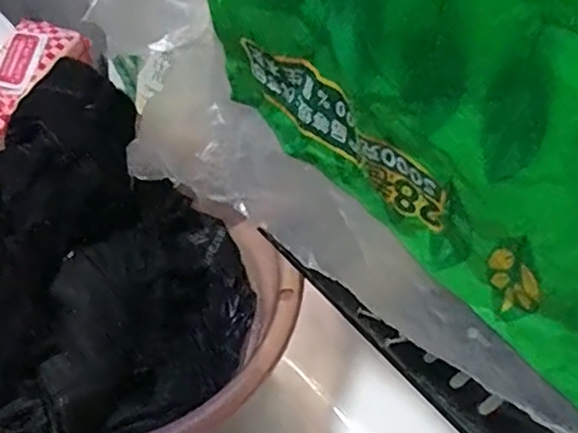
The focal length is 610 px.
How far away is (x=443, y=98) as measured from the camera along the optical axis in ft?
0.689

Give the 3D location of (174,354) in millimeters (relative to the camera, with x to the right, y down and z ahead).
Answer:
(-99, 120, 523)

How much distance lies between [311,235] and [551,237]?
0.482 ft

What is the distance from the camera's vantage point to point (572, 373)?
0.759ft

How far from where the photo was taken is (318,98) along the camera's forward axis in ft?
0.939

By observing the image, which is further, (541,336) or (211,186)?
(211,186)

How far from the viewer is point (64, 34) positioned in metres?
0.847

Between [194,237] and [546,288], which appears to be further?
[194,237]

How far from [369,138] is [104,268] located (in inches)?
13.58

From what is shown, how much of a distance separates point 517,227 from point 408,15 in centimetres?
7.9

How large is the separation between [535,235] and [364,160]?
0.279 ft

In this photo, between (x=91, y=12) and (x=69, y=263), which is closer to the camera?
(x=91, y=12)

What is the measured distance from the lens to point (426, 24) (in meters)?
0.200

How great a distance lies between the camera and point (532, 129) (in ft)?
0.609

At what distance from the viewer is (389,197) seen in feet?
0.892

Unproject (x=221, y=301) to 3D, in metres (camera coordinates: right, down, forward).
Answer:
(-0.065, 0.082, 0.589)

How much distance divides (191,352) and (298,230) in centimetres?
24.4

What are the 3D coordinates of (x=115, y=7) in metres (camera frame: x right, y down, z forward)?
(-0.096, -0.116, 0.339)

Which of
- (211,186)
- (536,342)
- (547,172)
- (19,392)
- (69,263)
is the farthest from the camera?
(69,263)

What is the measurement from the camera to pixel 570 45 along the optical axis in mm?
163

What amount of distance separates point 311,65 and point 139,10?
0.396ft

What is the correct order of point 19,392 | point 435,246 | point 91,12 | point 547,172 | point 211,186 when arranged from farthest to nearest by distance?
point 19,392 > point 211,186 > point 91,12 > point 435,246 > point 547,172

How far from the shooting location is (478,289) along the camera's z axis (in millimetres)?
253
